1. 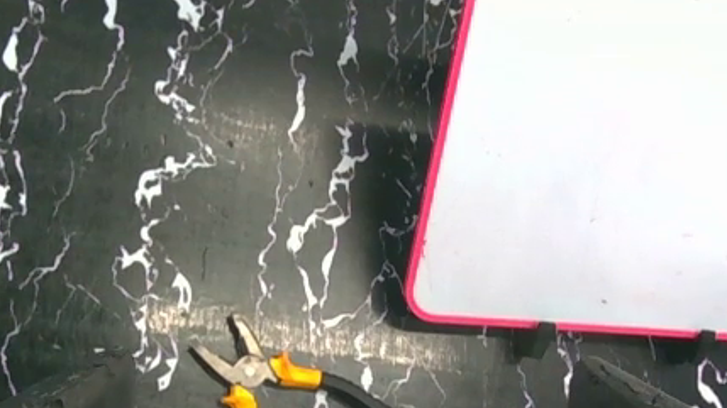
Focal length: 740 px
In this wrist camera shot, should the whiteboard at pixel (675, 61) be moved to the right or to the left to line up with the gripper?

left

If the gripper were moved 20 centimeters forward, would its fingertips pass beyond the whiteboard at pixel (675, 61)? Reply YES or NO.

NO

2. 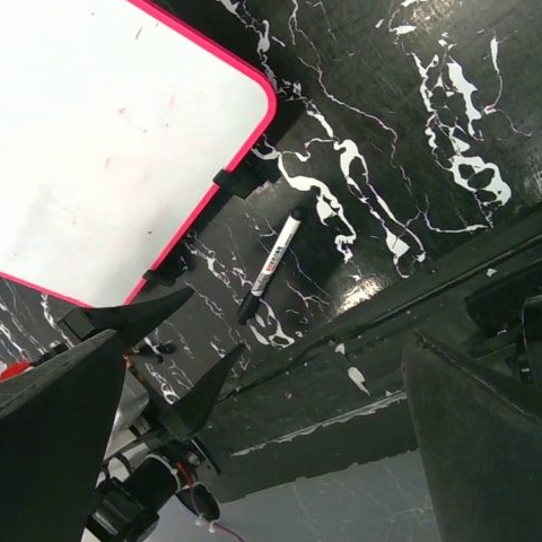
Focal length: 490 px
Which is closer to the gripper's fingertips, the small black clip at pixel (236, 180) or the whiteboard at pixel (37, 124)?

the small black clip

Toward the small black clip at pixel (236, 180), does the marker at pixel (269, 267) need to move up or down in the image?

up

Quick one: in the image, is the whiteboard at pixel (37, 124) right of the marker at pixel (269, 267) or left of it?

left

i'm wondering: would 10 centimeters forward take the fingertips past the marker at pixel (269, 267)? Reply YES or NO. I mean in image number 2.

NO

